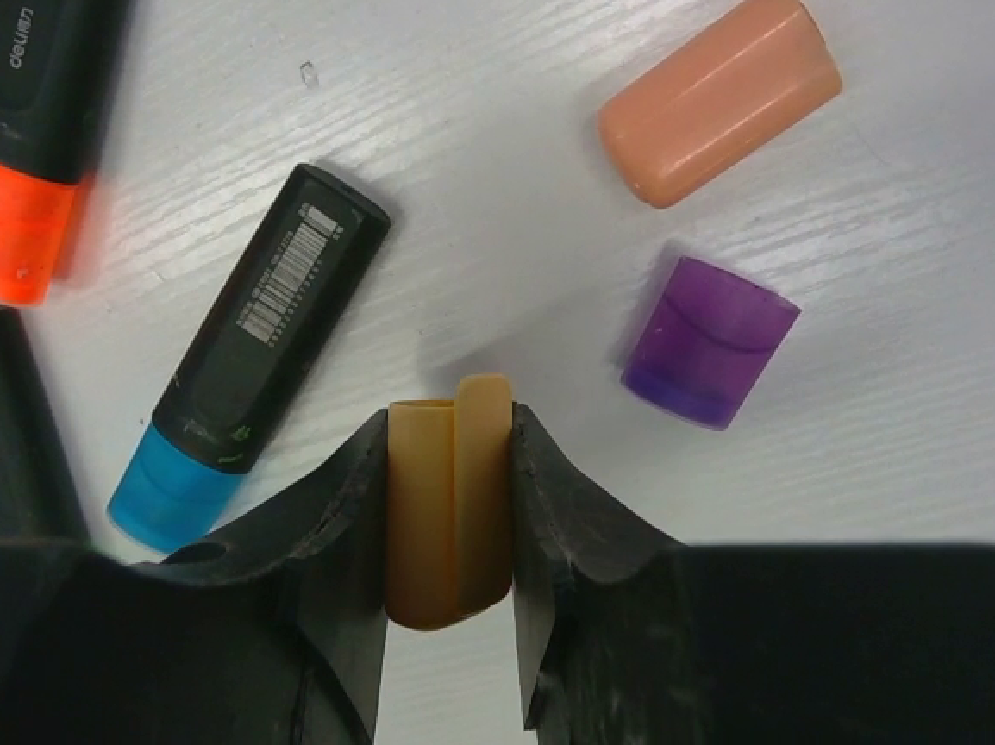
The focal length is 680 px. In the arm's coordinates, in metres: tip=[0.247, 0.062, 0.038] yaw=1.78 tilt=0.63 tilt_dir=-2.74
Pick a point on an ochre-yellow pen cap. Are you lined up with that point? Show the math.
Ochre-yellow pen cap: at (449, 513)
Where the gripper would land if it went straight down: (453, 423)
Gap right in the image ≈ 0.004 m
Gap up in the image ≈ -0.006 m
Image right, in the arm's axes = (cos(yaw), sin(yaw)) = (cos(1.78), sin(1.78)) = (-0.208, 0.978)
Image up, in the arm's axes = (-sin(yaw), cos(yaw)) = (-0.978, -0.208)
Move = gap right * image right + gap up * image up = 0.004 * (-0.208, 0.978) + (-0.006) * (-0.978, -0.208) = (0.005, 0.005) m
New position = tip + move = (0.247, 0.062) + (0.005, 0.005) = (0.252, 0.067) m
Length of the move = sqrt(0.005^2 + 0.005^2) = 0.007 m
Lined up (within 0.02 m)? 0.007 < 0.02, so yes
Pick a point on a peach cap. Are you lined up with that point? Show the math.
Peach cap: at (719, 90)
Where the gripper would land if it went straight down: (453, 423)
Gap right in the image ≈ 0.051 m
Gap up in the image ≈ 0.068 m
Image right, in the arm's axes = (cos(yaw), sin(yaw)) = (cos(1.78), sin(1.78)) = (-0.208, 0.978)
Image up, in the arm's axes = (-sin(yaw), cos(yaw)) = (-0.978, -0.208)
Move = gap right * image right + gap up * image up = 0.051 * (-0.208, 0.978) + 0.068 * (-0.978, -0.208) = (-0.077, 0.036) m
New position = tip + move = (0.247, 0.062) + (-0.077, 0.036) = (0.170, 0.098) m
Length of the move = sqrt((-0.077)^2 + 0.036^2) = 0.085 m
Lined up (within 0.02 m)? 0.085 >= 0.02, so no
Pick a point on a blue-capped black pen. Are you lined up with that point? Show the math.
Blue-capped black pen: at (250, 357)
Where the gripper would land if it went straight down: (453, 423)
Gap right in the image ≈ -0.047 m
Gap up in the image ≈ 0.014 m
Image right, in the arm's axes = (cos(yaw), sin(yaw)) = (cos(1.78), sin(1.78)) = (-0.208, 0.978)
Image up, in the arm's axes = (-sin(yaw), cos(yaw)) = (-0.978, -0.208)
Move = gap right * image right + gap up * image up = -0.047 * (-0.208, 0.978) + 0.014 * (-0.978, -0.208) = (-0.004, -0.049) m
New position = tip + move = (0.247, 0.062) + (-0.004, -0.049) = (0.243, 0.013) m
Length of the move = sqrt((-0.004)^2 + (-0.049)^2) = 0.049 m
Lined up (within 0.02 m)? 0.049 >= 0.02, so no
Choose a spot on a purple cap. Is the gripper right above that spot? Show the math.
Purple cap: at (711, 340)
Where the gripper would land if it went straight down: (453, 423)
Gap right in the image ≈ 0.054 m
Gap up in the image ≈ 0.019 m
Image right, in the arm's axes = (cos(yaw), sin(yaw)) = (cos(1.78), sin(1.78)) = (-0.208, 0.978)
Image up, in the arm's axes = (-sin(yaw), cos(yaw)) = (-0.978, -0.208)
Move = gap right * image right + gap up * image up = 0.054 * (-0.208, 0.978) + 0.019 * (-0.978, -0.208) = (-0.030, 0.049) m
New position = tip + move = (0.247, 0.062) + (-0.030, 0.049) = (0.217, 0.111) m
Length of the move = sqrt((-0.030)^2 + 0.049^2) = 0.057 m
Lined up (within 0.02 m)? 0.057 >= 0.02, so no
